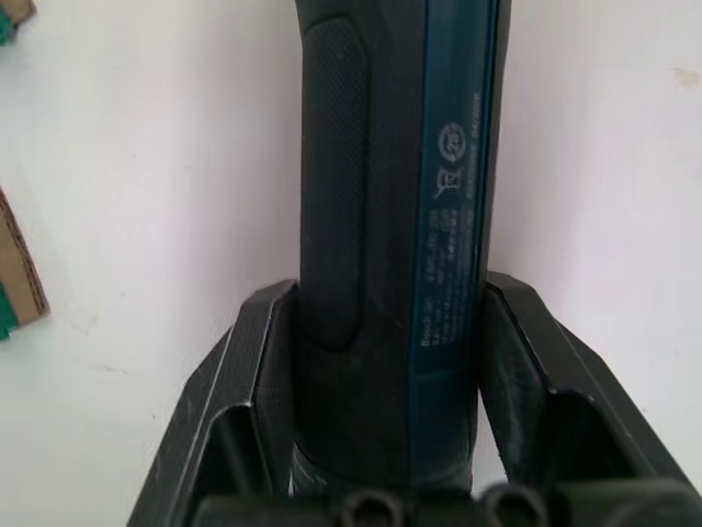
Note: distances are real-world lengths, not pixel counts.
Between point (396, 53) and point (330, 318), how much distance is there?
0.044 meters

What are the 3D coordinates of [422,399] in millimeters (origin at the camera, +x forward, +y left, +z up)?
(73, -12, -24)

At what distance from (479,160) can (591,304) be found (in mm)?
58

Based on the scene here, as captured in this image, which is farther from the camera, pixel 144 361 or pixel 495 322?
pixel 144 361

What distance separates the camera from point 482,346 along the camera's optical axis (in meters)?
0.079

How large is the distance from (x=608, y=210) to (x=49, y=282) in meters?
0.154

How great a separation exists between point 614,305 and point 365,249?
70 mm

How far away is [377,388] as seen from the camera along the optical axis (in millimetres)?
74

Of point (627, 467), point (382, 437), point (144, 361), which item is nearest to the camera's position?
point (627, 467)

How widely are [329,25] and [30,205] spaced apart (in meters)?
0.110

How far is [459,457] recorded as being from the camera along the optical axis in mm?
82

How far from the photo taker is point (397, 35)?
0.209 ft

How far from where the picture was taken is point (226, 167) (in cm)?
10.8

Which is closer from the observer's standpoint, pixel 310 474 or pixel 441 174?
pixel 441 174

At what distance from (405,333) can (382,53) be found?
4.4 centimetres

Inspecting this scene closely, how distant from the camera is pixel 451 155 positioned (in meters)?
0.066

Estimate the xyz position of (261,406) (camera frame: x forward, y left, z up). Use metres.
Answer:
(0.062, 0.013, -0.021)

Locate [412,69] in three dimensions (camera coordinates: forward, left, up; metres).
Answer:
(0.064, -0.009, 0.028)

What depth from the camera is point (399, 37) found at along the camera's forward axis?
6.4 centimetres

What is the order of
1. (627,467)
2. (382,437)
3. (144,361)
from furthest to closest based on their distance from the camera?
(144,361) → (382,437) → (627,467)

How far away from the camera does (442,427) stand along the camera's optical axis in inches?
3.03

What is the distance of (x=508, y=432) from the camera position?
0.069m
